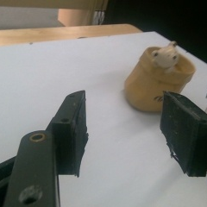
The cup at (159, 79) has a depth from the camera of 10 inches.
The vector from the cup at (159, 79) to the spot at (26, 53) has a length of 9 inches.
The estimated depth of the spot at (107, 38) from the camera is 18 inches.
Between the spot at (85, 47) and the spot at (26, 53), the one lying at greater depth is the spot at (85, 47).
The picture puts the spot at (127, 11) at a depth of 41 inches.
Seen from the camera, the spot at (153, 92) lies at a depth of 10 inches.
